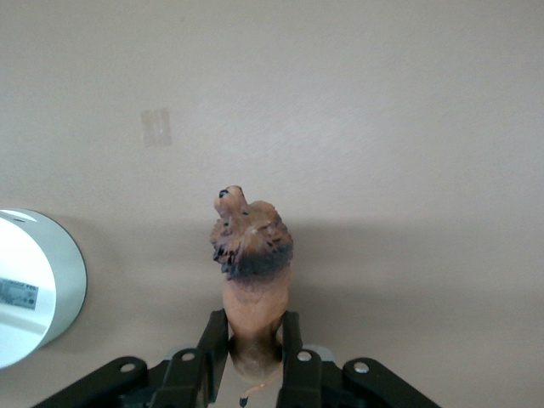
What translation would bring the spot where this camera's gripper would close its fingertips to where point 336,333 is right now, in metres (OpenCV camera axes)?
(0.060, 0.040, 0.103)

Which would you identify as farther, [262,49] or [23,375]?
[23,375]

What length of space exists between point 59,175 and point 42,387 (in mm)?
181

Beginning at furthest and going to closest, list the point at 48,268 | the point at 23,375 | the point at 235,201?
the point at 23,375
the point at 48,268
the point at 235,201

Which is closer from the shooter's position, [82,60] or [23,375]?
[82,60]

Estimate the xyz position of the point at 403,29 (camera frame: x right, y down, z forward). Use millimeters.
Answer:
(98, -136, 248)

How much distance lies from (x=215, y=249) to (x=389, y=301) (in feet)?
0.614

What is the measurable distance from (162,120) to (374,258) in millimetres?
201

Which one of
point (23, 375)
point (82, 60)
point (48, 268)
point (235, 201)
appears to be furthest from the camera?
point (23, 375)

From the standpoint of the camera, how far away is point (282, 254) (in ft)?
0.429

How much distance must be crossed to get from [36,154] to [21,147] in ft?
0.042

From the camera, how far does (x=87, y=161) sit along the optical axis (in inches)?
10.40

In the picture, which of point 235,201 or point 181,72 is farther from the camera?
point 181,72

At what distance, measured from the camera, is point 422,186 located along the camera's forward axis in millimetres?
256

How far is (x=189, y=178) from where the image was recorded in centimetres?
26.2

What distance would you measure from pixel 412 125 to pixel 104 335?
0.303 metres

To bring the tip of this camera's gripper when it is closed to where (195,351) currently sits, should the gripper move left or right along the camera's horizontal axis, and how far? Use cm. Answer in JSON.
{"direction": "left", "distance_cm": 1.9}

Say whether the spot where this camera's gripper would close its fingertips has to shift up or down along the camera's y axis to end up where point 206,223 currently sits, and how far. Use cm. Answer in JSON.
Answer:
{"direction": "up", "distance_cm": 4.9}

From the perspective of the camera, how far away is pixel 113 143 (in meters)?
0.262

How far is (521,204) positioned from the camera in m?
0.255

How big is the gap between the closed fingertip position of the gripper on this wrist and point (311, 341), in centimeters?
12.1

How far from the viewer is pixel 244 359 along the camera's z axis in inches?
5.97

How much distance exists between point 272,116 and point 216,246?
0.156 m

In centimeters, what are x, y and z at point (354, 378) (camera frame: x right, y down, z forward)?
(2.5, 5.4, 10.3)

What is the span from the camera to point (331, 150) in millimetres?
257

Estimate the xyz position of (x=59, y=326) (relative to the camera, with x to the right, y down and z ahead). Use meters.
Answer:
(-0.166, 0.092, 0.252)

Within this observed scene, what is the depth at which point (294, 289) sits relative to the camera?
0.266 metres
